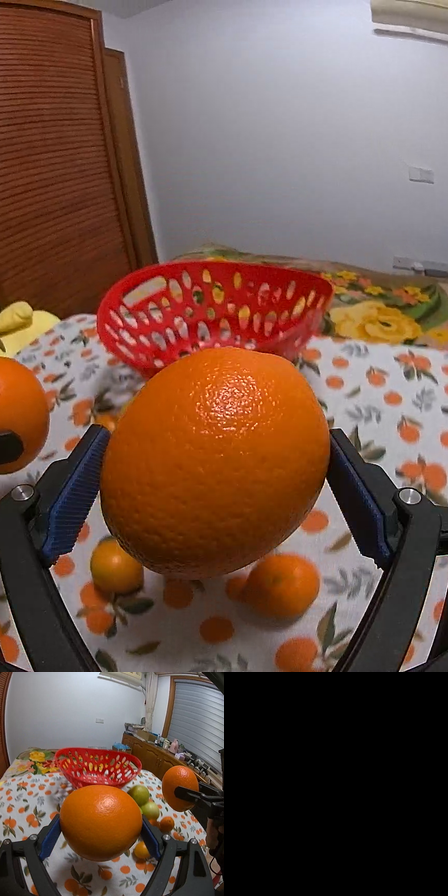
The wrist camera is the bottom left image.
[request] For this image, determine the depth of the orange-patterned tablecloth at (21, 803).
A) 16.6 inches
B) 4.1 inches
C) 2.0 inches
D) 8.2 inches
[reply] D
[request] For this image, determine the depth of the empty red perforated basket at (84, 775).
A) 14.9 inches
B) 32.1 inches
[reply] A
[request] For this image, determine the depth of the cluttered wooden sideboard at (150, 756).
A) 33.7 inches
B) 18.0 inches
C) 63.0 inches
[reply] C
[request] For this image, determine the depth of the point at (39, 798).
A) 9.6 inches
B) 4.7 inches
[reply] A
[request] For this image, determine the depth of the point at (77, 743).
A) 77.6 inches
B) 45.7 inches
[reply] A
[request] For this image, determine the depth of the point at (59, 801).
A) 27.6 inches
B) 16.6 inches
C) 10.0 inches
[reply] C
